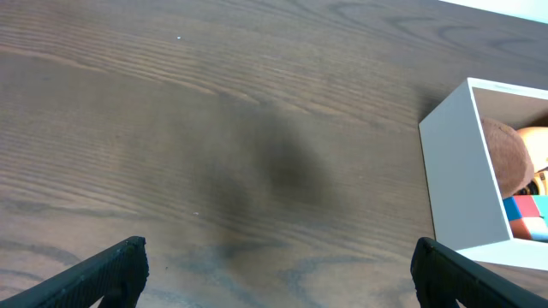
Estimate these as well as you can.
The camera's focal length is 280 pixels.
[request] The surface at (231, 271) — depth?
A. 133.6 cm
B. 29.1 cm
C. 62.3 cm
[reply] B
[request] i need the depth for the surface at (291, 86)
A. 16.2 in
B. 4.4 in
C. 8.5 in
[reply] A
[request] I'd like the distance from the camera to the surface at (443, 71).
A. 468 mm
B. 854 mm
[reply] A
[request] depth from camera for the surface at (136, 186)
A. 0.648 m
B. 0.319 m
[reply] B
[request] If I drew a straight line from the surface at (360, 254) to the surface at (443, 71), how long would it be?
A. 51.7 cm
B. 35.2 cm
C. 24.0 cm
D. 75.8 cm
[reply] B
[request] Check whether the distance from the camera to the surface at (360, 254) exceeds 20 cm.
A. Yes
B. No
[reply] A
